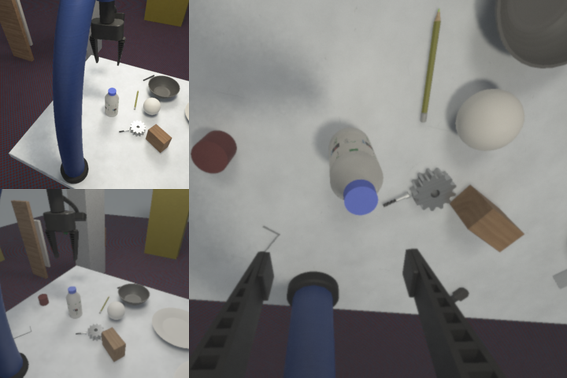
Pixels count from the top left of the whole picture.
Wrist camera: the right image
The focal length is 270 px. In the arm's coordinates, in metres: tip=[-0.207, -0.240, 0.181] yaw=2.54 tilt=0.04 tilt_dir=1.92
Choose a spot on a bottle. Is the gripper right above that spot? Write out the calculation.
Bottle: at (354, 171)
Where the gripper would land: (329, 126)
Error right in the picture: about 0.021 m
Error up in the picture: about -0.011 m
Picture right, in the arm's axes = (cos(yaw), sin(yaw)) = (cos(2.54), sin(2.54)) = (-0.824, 0.566)
Picture up, in the arm's axes = (-sin(yaw), cos(yaw)) = (-0.566, -0.824)
Move = error right * picture right + error up * picture up = 0.021 * (-0.824, 0.566) + (-0.011) * (-0.566, -0.824) = (-0.011, 0.021) m
Goal = tip + move = (-0.207, -0.240) + (-0.011, 0.021) = (-0.218, -0.219) m
Length of the move = sqrt((-0.011)^2 + 0.021^2) = 0.024 m
Lined up (within 0.02 m)? 0.024 >= 0.02, so no
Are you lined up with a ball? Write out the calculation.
Ball: at (490, 120)
Where the gripper would land: (329, 126)
Error right in the picture: about 0.161 m
Error up in the picture: about 0.022 m
Picture right, in the arm's axes = (cos(yaw), sin(yaw)) = (cos(2.54), sin(2.54)) = (-0.824, 0.566)
Picture up, in the arm's axes = (-sin(yaw), cos(yaw)) = (-0.566, -0.824)
Move = error right * picture right + error up * picture up = 0.161 * (-0.824, 0.566) + 0.022 * (-0.566, -0.824) = (-0.145, 0.073) m
Goal = tip + move = (-0.207, -0.240) + (-0.145, 0.073) = (-0.352, -0.167) m
Length of the move = sqrt((-0.145)^2 + 0.073^2) = 0.162 m
Lined up (within 0.02 m)? 0.162 >= 0.02, so no
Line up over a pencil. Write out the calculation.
Pencil: at (430, 67)
Where the gripper would land: (329, 126)
Error right in the picture: about 0.112 m
Error up in the picture: about 0.065 m
Picture right, in the arm's axes = (cos(yaw), sin(yaw)) = (cos(2.54), sin(2.54)) = (-0.824, 0.566)
Picture up, in the arm's axes = (-sin(yaw), cos(yaw)) = (-0.566, -0.824)
Move = error right * picture right + error up * picture up = 0.112 * (-0.824, 0.566) + 0.065 * (-0.566, -0.824) = (-0.129, 0.010) m
Goal = tip + move = (-0.207, -0.240) + (-0.129, 0.010) = (-0.336, -0.230) m
Length of the move = sqrt((-0.129)^2 + 0.010^2) = 0.129 m
Lined up to begin with (within 0.02 m)? 0.129 >= 0.02, so no
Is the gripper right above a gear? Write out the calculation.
Gear: at (430, 184)
Where the gripper would land: (329, 126)
Error right in the picture: about 0.129 m
Error up in the picture: about -0.074 m
Picture right, in the arm's axes = (cos(yaw), sin(yaw)) = (cos(2.54), sin(2.54)) = (-0.824, 0.566)
Picture up, in the arm's axes = (-sin(yaw), cos(yaw)) = (-0.566, -0.824)
Move = error right * picture right + error up * picture up = 0.129 * (-0.824, 0.566) + (-0.074) * (-0.566, -0.824) = (-0.064, 0.134) m
Goal = tip + move = (-0.207, -0.240) + (-0.064, 0.134) = (-0.271, -0.106) m
Length of the move = sqrt((-0.064)^2 + 0.134^2) = 0.148 m
Lined up (within 0.02 m)? 0.148 >= 0.02, so no
